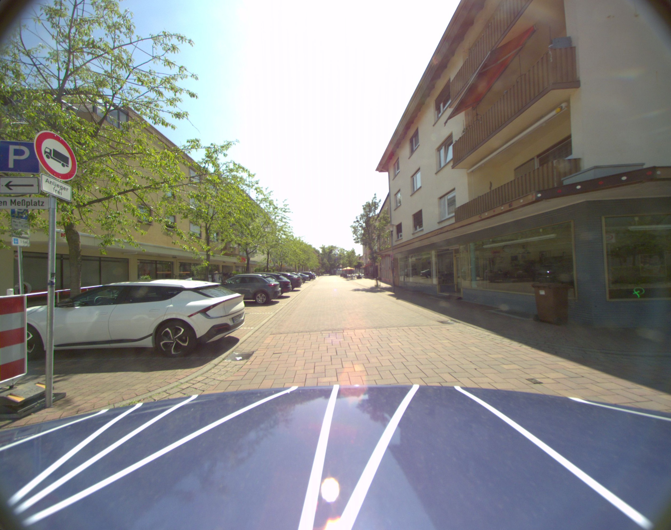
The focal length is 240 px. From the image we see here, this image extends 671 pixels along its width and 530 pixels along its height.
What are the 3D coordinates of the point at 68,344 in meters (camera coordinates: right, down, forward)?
(-5.18, 1.48, 4.55)

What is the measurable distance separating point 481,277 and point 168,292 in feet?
48.2

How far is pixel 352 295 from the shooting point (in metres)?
15.8

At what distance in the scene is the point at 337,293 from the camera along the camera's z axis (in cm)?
1762

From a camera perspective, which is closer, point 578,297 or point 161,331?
point 161,331

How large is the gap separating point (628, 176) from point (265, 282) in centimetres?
1247

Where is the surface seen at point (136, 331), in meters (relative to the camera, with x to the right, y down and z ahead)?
(-3.92, 1.25, 4.61)

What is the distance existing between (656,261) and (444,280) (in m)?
8.36

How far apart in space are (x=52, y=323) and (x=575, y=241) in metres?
11.9

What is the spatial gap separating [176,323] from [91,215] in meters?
7.16

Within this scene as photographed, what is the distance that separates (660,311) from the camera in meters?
5.67

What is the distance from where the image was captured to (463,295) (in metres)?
11.3

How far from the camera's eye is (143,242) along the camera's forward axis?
16.9 m

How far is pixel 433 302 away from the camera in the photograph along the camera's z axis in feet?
37.6

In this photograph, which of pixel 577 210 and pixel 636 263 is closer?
pixel 577 210

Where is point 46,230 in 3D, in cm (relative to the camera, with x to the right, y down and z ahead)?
(-1041, -132, 846)

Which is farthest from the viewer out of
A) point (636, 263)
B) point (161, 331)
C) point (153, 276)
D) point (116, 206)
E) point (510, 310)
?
point (153, 276)

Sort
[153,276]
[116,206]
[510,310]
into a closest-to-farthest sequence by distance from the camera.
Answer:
1. [116,206]
2. [510,310]
3. [153,276]

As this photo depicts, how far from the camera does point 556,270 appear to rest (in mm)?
10330

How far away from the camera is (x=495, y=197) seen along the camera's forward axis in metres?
8.05

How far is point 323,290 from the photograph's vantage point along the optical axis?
818 inches

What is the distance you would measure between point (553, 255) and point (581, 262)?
26.1ft

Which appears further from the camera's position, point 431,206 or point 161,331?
point 431,206
